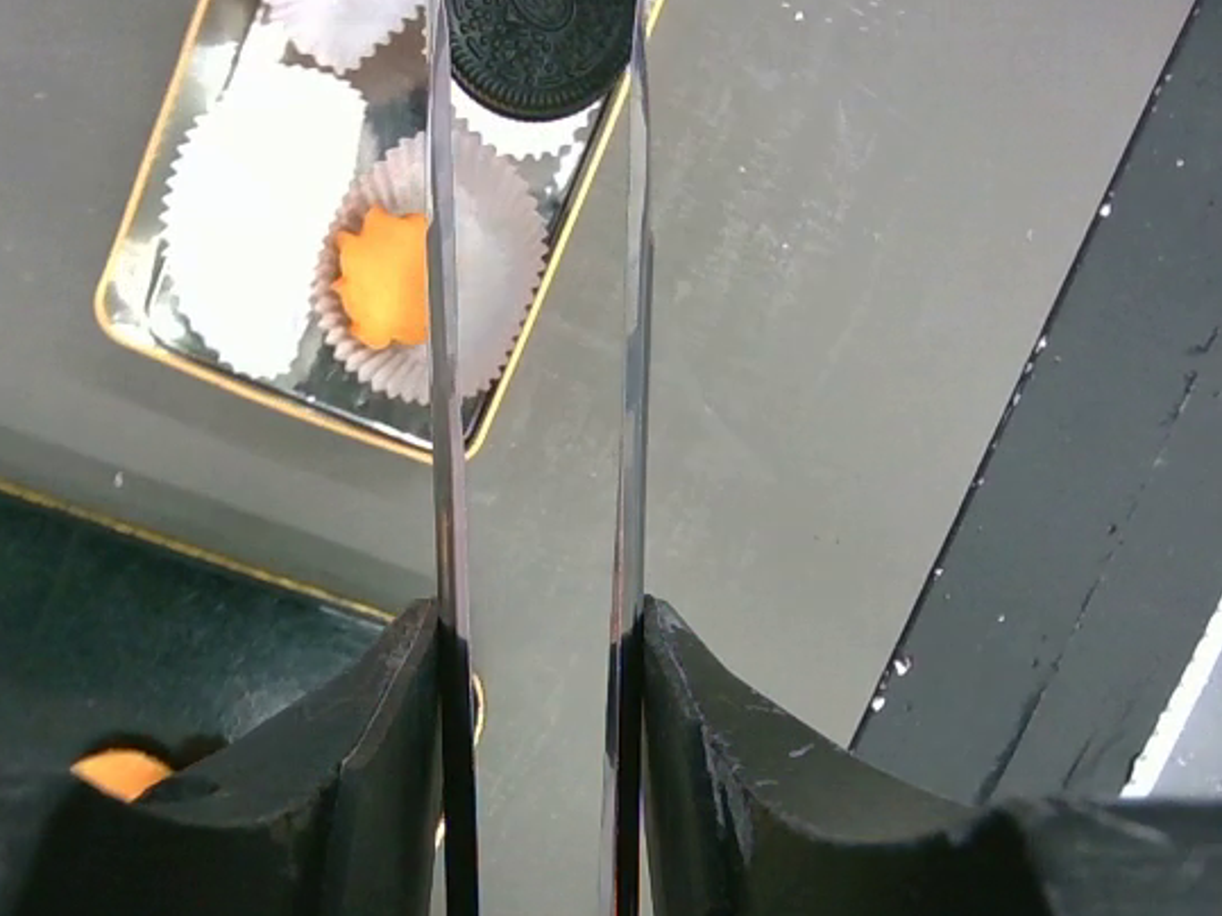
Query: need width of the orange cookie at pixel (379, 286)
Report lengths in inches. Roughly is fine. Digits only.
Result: 1
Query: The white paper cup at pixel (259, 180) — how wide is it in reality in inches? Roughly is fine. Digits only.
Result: 2
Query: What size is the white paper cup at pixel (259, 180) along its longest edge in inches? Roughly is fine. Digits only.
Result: 3
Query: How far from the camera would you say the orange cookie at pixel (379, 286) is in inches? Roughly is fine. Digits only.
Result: 11
